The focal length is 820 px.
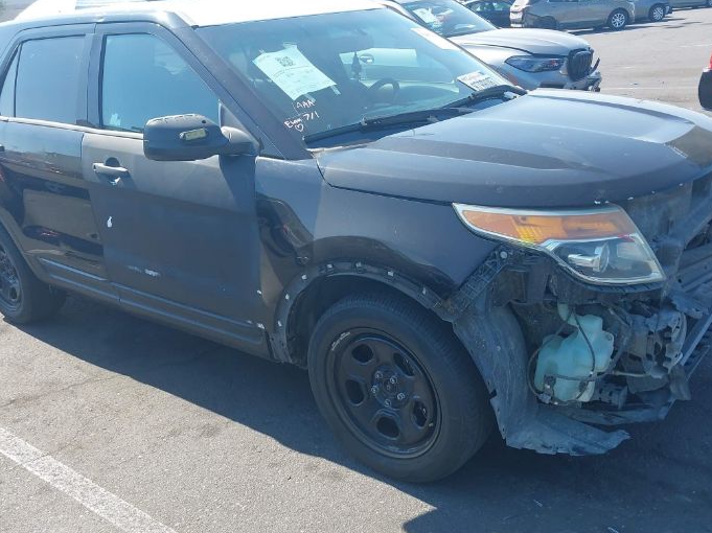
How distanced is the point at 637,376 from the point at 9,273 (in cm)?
433

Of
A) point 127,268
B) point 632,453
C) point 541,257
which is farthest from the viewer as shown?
point 127,268

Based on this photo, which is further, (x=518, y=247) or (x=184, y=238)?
(x=184, y=238)

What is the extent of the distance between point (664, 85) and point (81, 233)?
1129cm

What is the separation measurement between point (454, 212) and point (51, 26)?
3.06 meters

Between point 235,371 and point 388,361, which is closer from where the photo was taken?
point 388,361

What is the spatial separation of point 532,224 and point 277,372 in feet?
7.15

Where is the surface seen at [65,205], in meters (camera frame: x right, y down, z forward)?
(-1.64, -0.35, 4.62)

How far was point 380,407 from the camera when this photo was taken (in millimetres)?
3515

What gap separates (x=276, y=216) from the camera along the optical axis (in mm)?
3520

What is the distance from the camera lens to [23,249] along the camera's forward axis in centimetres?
516

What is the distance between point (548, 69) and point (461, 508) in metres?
7.62

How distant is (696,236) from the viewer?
11.5ft

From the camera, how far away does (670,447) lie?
356cm

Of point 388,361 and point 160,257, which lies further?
point 160,257

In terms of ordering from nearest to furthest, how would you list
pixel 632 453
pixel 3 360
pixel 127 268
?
1. pixel 632 453
2. pixel 127 268
3. pixel 3 360

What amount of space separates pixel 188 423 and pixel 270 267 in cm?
112

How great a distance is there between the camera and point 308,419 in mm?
4122

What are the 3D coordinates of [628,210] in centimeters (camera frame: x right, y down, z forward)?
(101, -21, 302)

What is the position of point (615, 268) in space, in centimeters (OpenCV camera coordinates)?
(93, 1, 293)

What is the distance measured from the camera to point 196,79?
3860 mm

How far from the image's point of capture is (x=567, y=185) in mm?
2986

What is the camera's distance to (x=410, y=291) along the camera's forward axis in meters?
3.13
